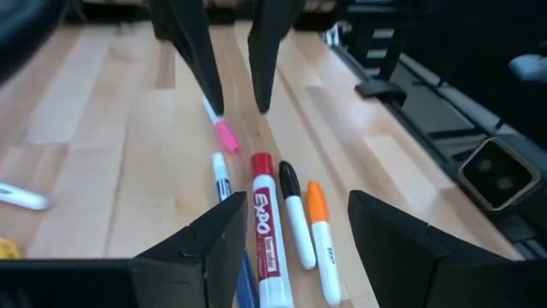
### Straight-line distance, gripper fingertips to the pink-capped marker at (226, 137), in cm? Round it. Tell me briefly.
Around 15 cm, I'd say.

